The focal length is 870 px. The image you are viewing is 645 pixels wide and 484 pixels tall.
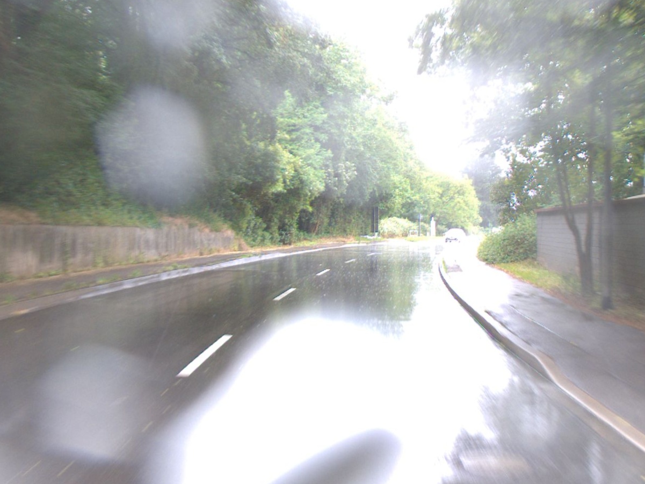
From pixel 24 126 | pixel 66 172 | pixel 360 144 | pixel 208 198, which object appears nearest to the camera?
pixel 24 126

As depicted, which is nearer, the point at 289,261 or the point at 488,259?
the point at 488,259

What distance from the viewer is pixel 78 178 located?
25343 mm

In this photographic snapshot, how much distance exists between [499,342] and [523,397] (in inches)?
154

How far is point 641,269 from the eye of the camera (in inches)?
635

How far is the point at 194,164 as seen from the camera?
29.6 m

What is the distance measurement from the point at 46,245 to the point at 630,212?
1304cm

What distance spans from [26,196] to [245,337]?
35.2ft

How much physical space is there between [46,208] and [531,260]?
15479mm

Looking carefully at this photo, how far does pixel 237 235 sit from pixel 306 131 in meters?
17.9

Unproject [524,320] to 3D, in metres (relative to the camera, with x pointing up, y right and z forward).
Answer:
(-1.12, 3.03, 12.94)

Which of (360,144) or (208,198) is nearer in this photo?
(208,198)

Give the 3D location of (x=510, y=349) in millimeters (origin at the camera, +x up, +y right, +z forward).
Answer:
(-1350, 2461, 11344)

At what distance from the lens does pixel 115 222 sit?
25.6 metres

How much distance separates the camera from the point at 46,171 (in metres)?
21.2

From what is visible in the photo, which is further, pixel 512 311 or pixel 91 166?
pixel 91 166

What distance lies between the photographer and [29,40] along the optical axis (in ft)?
66.0

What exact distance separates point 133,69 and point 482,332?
86.8 feet

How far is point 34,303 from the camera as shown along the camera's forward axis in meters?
14.8

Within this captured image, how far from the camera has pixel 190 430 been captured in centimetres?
645

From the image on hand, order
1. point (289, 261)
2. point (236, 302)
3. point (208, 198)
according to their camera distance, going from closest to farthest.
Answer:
point (208, 198), point (236, 302), point (289, 261)

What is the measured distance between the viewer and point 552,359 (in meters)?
9.58

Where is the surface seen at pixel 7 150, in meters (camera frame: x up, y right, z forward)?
(1.90, -6.87, 19.02)
